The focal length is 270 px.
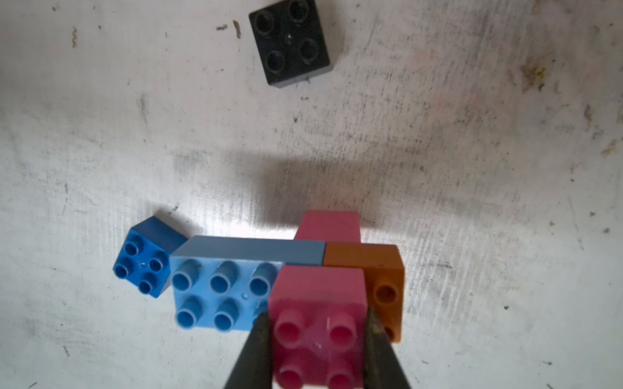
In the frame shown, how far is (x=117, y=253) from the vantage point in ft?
0.619

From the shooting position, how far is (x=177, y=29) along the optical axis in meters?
0.149

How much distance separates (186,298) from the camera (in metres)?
0.117

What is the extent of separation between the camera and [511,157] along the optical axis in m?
0.145

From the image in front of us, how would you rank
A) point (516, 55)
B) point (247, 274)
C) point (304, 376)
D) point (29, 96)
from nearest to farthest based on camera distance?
point (304, 376) → point (247, 274) → point (516, 55) → point (29, 96)

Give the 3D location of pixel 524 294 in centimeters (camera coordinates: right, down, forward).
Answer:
(12.7, 5.5, 16.3)

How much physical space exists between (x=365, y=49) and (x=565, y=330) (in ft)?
0.640

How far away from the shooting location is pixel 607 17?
4.91 inches

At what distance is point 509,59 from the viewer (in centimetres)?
13.4

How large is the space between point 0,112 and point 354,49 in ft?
0.726

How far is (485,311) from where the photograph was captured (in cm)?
16.8

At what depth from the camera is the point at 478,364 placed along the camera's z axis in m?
0.178

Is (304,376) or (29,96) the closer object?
(304,376)

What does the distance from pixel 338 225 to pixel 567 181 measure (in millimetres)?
127

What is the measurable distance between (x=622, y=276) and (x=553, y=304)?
0.039 metres

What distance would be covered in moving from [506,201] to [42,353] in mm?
336

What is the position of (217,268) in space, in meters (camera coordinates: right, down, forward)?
(-0.037, 0.027, 0.111)

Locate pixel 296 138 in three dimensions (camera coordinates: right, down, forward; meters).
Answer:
(-0.008, -0.031, 0.156)

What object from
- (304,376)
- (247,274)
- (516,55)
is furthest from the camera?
(516,55)

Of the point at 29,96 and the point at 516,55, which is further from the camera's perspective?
the point at 29,96

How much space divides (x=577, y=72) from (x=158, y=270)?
0.248 m

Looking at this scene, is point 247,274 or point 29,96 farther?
point 29,96

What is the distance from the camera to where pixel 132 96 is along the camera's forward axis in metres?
0.161
